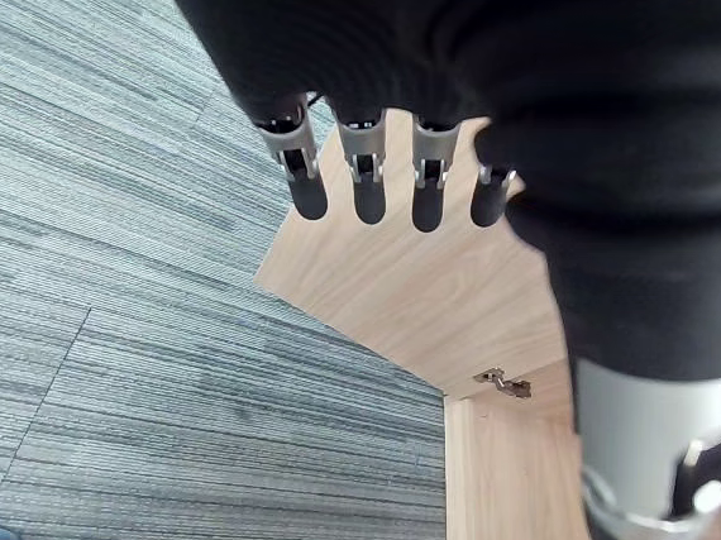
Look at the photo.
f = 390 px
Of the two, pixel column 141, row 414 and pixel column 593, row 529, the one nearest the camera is pixel column 593, row 529.
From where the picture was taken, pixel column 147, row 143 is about 0.625 meters away.
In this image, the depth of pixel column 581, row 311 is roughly 0.061 meters.
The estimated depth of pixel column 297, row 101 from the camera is 0.106 meters.
